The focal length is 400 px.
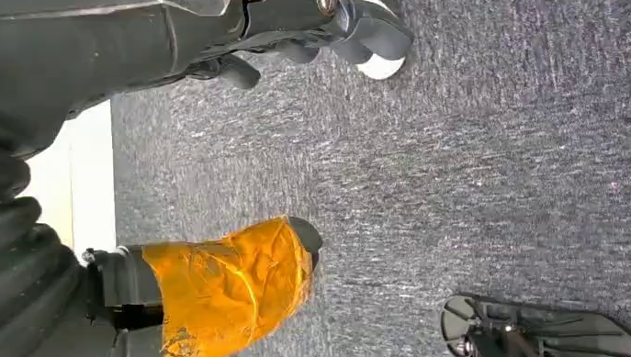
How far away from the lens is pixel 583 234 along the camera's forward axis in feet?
1.602

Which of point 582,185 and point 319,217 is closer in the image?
point 582,185

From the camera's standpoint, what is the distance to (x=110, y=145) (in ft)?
4.479

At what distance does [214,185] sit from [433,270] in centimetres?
55.0

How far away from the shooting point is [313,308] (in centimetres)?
76.4

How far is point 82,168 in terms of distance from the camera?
1.334 meters

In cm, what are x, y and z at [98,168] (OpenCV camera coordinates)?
(-75.5, -3.6, 135.1)

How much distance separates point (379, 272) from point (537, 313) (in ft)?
0.775

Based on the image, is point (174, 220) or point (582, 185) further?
point (174, 220)

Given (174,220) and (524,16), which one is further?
(174,220)

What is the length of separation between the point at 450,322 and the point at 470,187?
0.665 ft

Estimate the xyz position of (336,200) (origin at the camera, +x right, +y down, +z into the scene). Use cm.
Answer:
(3.8, 3.9, 71.5)

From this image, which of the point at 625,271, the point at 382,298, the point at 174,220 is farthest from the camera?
the point at 174,220

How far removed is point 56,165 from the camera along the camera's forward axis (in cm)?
131.8

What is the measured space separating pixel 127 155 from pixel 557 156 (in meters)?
1.121

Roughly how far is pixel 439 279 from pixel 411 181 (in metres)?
0.155

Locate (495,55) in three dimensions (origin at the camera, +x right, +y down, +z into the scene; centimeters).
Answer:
(24.8, -17.0, 53.9)

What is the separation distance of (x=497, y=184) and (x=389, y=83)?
0.230 meters

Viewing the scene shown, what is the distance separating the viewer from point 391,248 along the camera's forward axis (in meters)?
0.650

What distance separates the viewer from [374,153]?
66.4 centimetres

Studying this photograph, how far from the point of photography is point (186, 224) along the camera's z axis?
1.014 meters

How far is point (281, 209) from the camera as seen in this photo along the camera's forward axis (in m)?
0.804

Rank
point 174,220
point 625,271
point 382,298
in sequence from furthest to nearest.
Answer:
point 174,220, point 382,298, point 625,271
